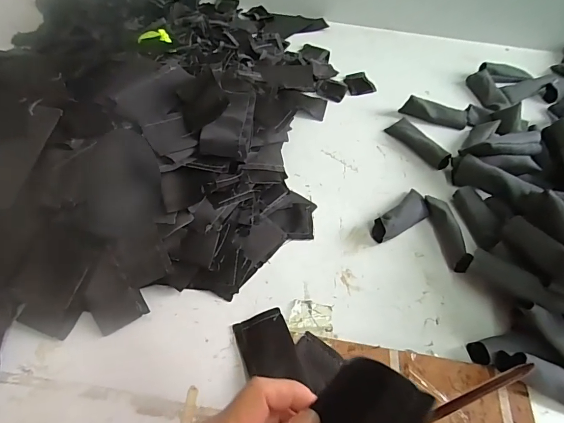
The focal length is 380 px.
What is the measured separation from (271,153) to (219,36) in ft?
1.098

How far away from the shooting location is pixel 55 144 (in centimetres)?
37.6

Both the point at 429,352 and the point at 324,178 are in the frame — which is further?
the point at 324,178

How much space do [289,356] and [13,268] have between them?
293 millimetres

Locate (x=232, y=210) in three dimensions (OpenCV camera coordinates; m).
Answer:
(-0.059, -0.001, 0.456)

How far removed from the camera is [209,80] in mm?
442

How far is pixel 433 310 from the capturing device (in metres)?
0.459

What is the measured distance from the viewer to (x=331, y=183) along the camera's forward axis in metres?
0.556

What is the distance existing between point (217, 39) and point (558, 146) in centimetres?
57.7

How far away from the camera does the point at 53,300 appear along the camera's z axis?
1.248 ft

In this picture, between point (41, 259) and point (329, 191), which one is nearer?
point (41, 259)

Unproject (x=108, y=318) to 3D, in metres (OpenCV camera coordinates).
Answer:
(-0.182, 0.113, 0.393)

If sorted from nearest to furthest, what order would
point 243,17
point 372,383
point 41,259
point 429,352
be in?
point 372,383, point 41,259, point 429,352, point 243,17

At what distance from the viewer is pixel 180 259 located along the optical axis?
1.343 feet

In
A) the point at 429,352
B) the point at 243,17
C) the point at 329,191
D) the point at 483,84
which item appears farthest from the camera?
the point at 243,17

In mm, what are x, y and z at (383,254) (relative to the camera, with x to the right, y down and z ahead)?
(128, 55, 496)

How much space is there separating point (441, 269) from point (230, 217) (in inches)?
10.70

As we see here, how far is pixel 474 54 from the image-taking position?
766 mm

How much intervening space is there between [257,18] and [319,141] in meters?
0.347

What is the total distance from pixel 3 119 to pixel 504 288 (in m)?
0.576

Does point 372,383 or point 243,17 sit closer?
point 372,383

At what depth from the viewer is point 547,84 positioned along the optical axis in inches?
28.07

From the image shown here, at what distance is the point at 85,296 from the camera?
388 mm
